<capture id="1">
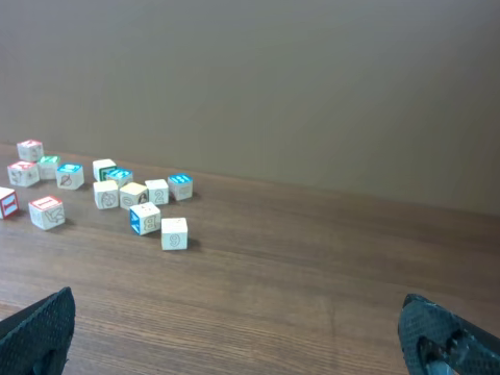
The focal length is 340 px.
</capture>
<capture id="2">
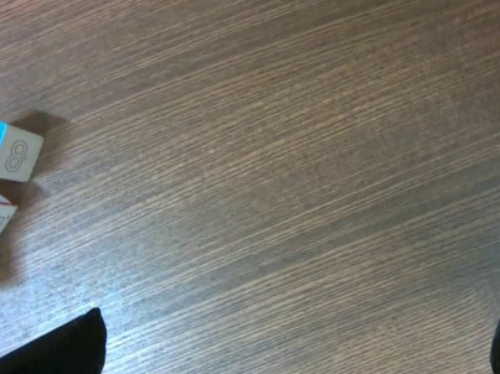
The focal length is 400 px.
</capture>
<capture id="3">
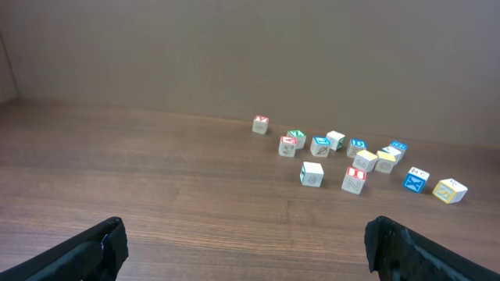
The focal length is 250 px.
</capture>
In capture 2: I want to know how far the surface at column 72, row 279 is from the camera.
24.9 cm
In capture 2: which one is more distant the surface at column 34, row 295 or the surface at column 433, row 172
the surface at column 34, row 295
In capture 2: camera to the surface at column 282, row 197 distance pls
22.9 cm
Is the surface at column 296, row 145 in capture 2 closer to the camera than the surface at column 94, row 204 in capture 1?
yes
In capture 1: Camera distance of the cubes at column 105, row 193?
47.3 cm
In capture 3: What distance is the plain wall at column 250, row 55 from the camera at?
56.7 cm
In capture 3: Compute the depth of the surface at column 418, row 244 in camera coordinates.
7.1 cm
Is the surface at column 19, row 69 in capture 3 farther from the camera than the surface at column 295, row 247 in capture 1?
yes
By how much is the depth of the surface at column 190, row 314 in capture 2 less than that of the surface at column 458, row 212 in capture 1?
38.7 cm
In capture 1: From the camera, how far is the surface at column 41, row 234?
40.8 cm
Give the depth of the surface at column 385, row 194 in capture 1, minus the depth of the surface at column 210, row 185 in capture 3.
23.8 cm
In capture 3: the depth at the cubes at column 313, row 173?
41.3 cm
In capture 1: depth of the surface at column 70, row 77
59.5 cm
